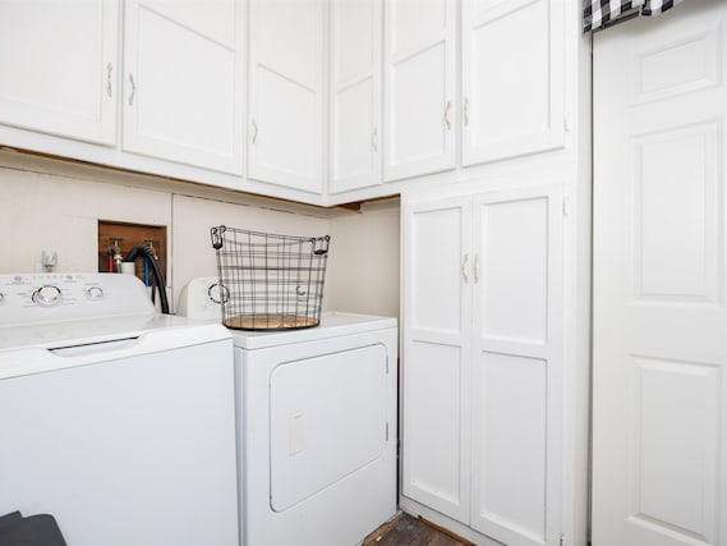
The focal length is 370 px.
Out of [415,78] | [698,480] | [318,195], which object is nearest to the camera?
[698,480]

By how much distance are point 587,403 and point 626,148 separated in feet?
3.38

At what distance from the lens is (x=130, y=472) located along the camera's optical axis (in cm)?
94

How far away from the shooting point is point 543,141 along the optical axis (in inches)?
53.7

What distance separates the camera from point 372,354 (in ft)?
5.65

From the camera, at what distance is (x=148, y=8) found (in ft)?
4.47

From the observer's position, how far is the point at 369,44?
1.88 meters

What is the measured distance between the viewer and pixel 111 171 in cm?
155

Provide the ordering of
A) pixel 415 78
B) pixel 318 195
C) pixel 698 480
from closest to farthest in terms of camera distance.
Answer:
pixel 698 480 < pixel 415 78 < pixel 318 195

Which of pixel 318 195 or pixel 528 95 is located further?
pixel 318 195

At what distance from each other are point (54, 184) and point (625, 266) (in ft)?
7.49

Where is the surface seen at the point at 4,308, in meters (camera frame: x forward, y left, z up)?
(1.12, 1.10, -0.11)

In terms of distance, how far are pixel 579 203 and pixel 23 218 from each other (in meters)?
2.10

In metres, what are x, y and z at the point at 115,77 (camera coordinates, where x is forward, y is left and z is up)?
(1.30, 0.88, 0.69)

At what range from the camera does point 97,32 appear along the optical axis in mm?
1252

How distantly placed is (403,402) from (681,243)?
1287mm

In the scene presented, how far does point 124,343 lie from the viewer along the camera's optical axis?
38.4 inches

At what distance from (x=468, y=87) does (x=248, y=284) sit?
1443mm

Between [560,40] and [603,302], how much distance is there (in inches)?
39.5

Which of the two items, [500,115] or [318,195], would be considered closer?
[500,115]

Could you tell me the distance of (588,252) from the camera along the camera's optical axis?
1.53 m

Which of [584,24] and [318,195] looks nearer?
[584,24]

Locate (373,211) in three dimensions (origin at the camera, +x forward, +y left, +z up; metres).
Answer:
(2.32, -0.06, 0.38)
